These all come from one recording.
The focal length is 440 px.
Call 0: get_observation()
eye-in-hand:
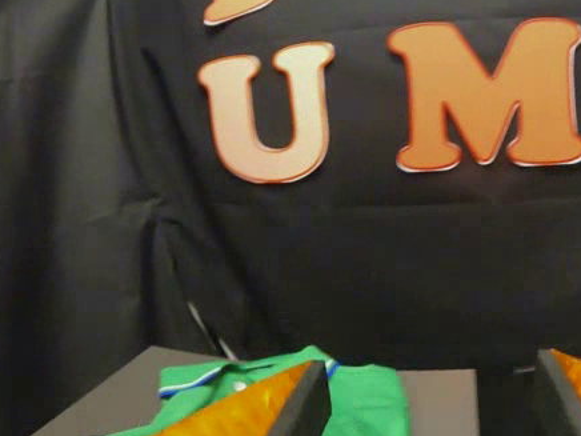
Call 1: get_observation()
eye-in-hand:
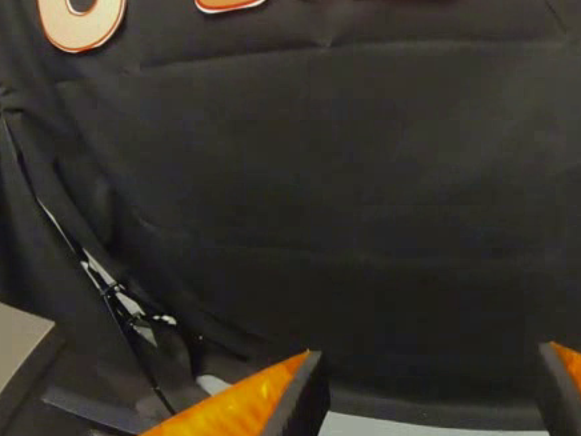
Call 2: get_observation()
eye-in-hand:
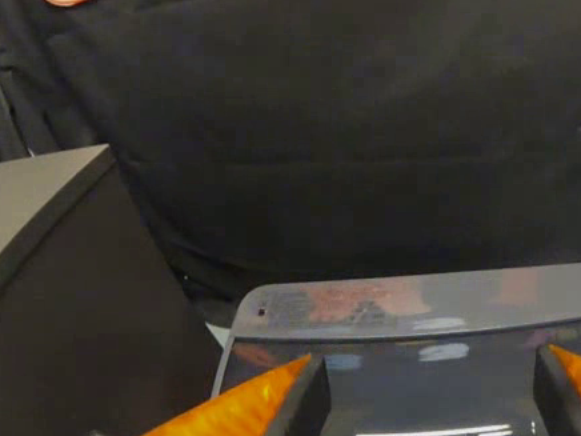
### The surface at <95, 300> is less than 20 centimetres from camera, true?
No.

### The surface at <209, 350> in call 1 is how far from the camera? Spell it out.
One hundred forty-two centimetres.

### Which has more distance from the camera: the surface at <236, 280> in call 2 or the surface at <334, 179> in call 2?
The surface at <236, 280> in call 2.

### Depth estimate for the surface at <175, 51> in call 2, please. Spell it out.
Eighty-one centimetres.

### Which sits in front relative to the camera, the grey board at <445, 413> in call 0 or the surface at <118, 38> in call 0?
The grey board at <445, 413> in call 0.

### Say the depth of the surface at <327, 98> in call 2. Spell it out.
Seventy-eight centimetres.

